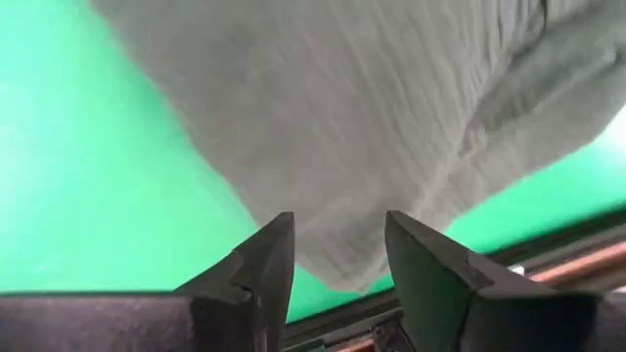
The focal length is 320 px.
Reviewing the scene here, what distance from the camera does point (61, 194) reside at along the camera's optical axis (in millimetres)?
146

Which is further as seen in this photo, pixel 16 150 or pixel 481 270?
pixel 16 150

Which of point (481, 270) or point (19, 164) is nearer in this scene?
point (481, 270)

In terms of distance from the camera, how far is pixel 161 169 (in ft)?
0.50

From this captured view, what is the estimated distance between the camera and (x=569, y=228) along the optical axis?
0.25 meters

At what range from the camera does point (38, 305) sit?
35 mm

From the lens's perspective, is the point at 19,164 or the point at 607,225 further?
the point at 607,225

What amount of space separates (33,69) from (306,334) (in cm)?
20.0

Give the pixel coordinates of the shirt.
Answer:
(336, 264)

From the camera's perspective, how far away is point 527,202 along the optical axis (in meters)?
0.22

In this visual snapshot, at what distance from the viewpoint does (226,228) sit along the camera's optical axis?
6.84 inches

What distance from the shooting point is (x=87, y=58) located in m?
0.13

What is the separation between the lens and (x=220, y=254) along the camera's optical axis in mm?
180

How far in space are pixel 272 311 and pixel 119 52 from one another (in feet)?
0.40

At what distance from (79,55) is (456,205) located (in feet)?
0.67

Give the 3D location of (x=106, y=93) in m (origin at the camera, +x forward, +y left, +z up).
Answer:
(0.135, 0.088, 0.036)

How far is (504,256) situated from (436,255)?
0.20m

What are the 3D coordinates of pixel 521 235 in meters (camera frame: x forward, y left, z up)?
(0.235, -0.157, -0.044)
